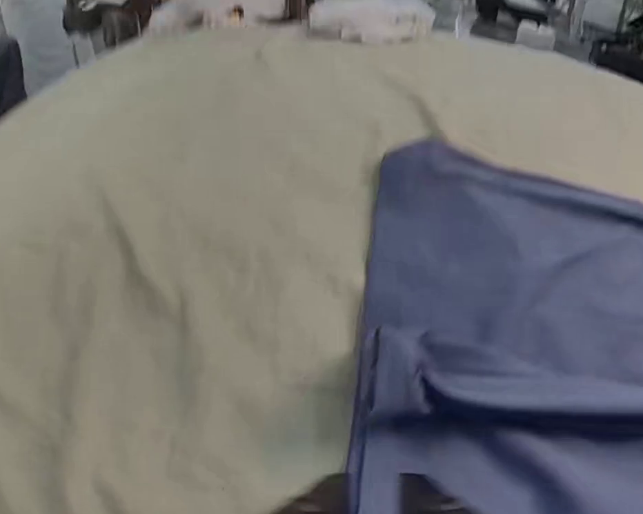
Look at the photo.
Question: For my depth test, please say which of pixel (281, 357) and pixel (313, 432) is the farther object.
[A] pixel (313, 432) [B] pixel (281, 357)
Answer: [B]

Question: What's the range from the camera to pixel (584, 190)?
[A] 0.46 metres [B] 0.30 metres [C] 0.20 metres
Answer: [B]

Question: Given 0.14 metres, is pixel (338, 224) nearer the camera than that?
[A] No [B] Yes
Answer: [A]

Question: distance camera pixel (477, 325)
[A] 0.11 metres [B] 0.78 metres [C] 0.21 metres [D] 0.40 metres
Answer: [C]

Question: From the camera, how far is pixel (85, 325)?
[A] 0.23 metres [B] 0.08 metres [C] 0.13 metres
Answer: [A]

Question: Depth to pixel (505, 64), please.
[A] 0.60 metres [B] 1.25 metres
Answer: [A]

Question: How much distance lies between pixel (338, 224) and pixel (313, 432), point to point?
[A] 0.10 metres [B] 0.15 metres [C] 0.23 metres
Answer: [B]

